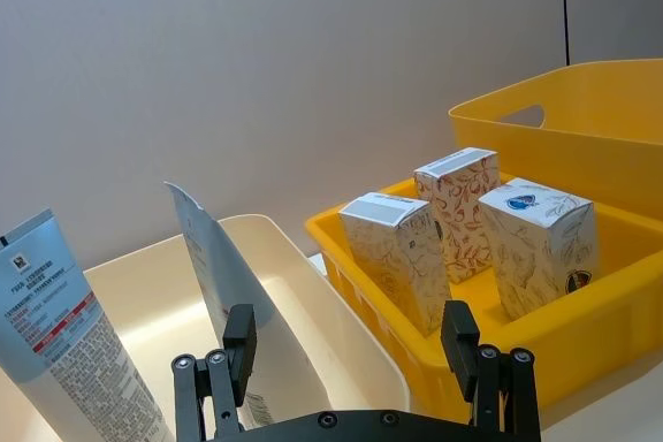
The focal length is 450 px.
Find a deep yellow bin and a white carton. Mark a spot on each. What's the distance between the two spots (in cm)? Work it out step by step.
Deep yellow bin: pixel (617, 143), depth: about 28.8 cm
White carton: pixel (540, 227), depth: about 25.0 cm
Offset in the image plane: about 8.7 cm
Depth offset = 28.8 - 25.0 = 3.8 cm
Straight-line distance = sqrt(offset in the image plane^2 + depth offset^2) = sqrt(8.7^2 + 3.8^2) = 9.5 cm
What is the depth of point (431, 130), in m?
0.53
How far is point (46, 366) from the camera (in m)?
0.23
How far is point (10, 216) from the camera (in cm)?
40.8
